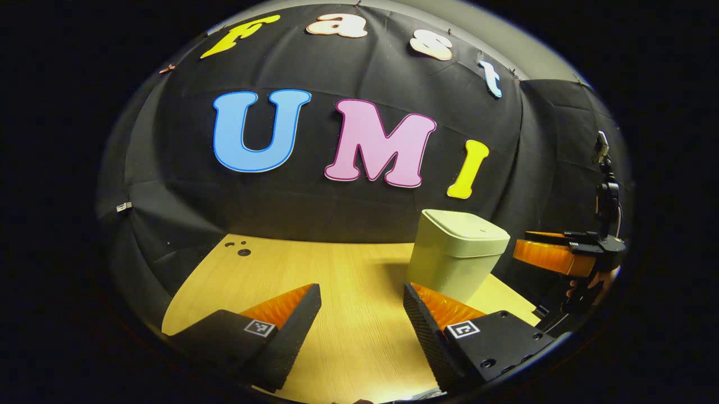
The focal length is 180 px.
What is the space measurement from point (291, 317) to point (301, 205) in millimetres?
545

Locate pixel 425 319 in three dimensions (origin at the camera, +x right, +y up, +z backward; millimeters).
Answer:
(41, -79, -86)

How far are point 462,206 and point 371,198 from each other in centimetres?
41.2

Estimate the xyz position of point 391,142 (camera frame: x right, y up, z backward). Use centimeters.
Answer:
(9.8, 22.9, -52.6)

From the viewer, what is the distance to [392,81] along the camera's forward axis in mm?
437

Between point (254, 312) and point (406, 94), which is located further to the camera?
point (406, 94)

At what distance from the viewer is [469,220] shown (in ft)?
1.337

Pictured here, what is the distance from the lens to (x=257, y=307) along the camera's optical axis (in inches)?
3.55

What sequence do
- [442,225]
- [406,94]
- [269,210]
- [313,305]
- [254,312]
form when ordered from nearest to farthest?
[254,312], [313,305], [442,225], [406,94], [269,210]

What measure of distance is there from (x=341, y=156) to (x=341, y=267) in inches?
16.46

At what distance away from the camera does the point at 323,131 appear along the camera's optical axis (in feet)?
1.567

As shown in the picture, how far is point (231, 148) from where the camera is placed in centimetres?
41.6

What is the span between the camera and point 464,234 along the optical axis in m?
0.309

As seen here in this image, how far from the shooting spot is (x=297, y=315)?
88mm

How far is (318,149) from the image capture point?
501mm

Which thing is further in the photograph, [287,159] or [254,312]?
[287,159]

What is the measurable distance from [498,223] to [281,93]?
1.212 metres

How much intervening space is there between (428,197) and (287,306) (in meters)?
0.633

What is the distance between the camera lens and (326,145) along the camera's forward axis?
500mm

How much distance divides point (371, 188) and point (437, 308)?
20.99 inches

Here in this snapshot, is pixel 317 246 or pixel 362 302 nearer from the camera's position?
pixel 362 302

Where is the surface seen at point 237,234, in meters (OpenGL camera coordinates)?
(-0.538, -0.138, -0.648)

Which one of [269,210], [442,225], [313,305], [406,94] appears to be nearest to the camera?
[313,305]
